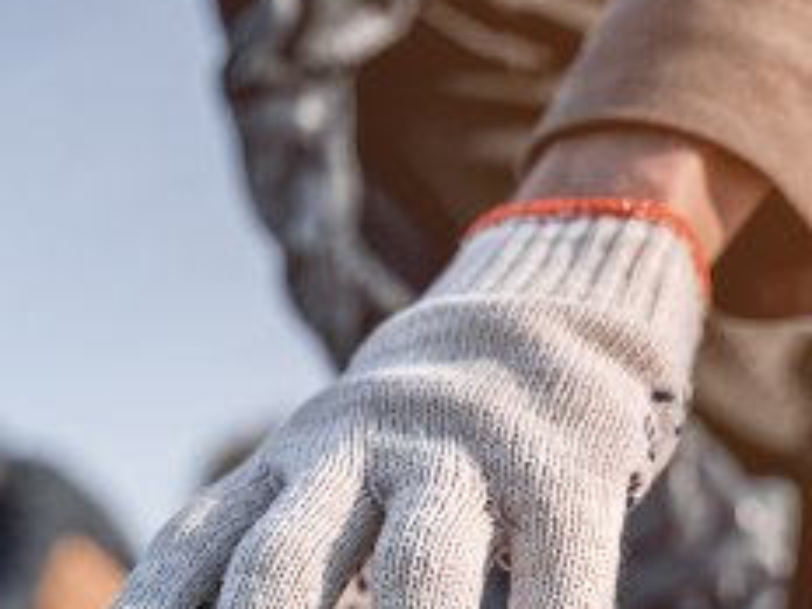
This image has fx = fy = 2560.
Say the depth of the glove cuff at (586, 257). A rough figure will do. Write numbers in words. twenty-five inches
